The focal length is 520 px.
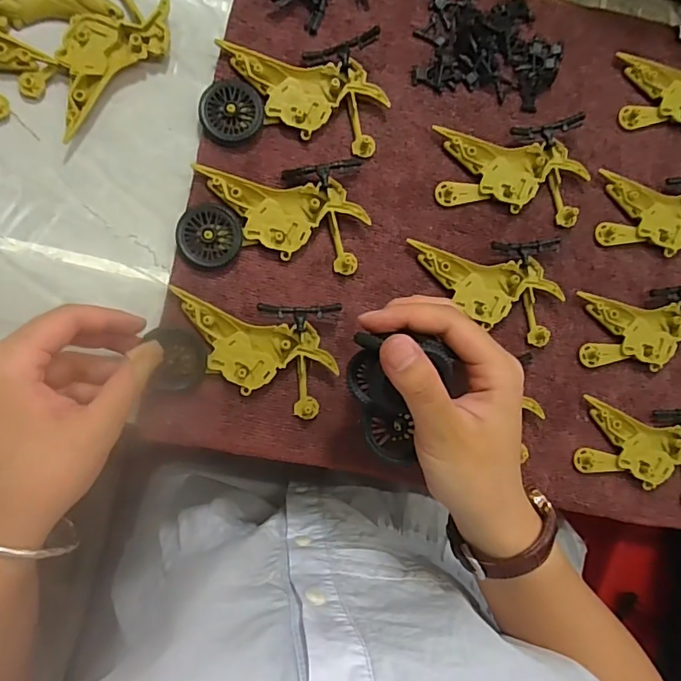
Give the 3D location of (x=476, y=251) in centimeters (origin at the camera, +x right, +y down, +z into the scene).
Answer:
(9.0, -5.9, 34.1)

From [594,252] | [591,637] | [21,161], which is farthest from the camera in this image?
[594,252]

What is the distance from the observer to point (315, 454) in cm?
32.1

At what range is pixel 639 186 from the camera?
13.67 inches

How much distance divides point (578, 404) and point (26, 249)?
1.169 ft

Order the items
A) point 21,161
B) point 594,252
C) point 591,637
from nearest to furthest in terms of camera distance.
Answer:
point 591,637 → point 21,161 → point 594,252

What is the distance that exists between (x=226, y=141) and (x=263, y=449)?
0.189 meters

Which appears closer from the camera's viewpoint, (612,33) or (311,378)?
(311,378)

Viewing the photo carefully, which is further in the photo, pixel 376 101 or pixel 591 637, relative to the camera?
pixel 376 101

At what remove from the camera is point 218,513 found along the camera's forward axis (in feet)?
1.191

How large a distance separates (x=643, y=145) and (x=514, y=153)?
0.331 feet

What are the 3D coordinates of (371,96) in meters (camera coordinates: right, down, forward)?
(0.020, -0.151, 0.327)

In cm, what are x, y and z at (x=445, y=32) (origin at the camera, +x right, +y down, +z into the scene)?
(6.9, -20.1, 34.5)

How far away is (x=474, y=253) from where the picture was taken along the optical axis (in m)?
0.341

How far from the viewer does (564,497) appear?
334 mm

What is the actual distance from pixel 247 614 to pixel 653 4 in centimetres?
47.8

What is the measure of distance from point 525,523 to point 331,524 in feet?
0.461

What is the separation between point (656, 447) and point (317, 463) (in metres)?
0.229

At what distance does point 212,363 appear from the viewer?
1.000 feet

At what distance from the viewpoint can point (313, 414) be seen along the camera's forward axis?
31.5 cm

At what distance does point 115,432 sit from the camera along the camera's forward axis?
25.6 cm

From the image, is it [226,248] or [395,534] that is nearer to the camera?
[226,248]

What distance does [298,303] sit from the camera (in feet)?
1.045
